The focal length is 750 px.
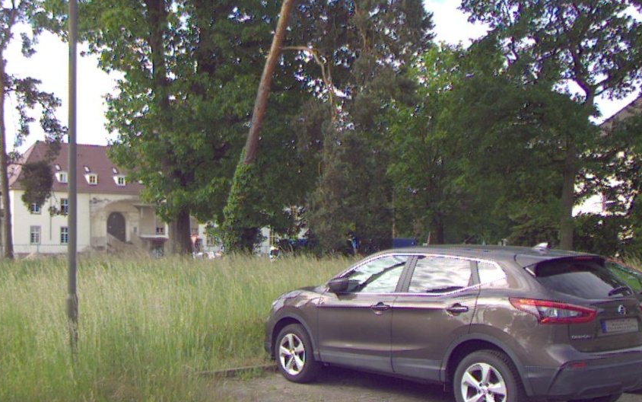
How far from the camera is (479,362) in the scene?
705cm

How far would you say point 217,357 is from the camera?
30.2ft

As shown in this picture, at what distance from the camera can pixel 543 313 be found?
6703 mm

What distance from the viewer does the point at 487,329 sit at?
700 cm

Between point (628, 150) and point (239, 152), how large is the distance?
650 inches

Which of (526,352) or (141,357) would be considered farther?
(526,352)

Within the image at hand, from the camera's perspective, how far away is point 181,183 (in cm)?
3486

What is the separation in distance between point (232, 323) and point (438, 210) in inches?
2080

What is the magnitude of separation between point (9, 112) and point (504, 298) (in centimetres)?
4442

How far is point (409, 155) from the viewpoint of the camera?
67587 mm

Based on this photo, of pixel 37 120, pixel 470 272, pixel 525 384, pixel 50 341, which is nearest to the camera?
pixel 50 341

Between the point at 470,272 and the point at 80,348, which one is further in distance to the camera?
the point at 470,272

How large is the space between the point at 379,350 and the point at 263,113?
1014 inches

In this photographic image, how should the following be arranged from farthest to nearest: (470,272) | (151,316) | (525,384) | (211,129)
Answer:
(211,129), (470,272), (525,384), (151,316)

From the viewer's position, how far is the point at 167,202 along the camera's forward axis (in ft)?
112

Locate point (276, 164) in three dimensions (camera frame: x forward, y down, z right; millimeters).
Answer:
(33272, -1575, -2014)

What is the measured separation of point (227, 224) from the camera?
3219cm

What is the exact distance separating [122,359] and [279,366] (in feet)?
9.35

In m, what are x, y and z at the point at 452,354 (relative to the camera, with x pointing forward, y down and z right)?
(7.47, 1.41, 1.22)

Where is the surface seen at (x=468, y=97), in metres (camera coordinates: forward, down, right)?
(41.40, -5.12, 7.43)

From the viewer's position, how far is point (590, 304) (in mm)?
6916

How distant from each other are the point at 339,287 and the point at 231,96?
27790mm
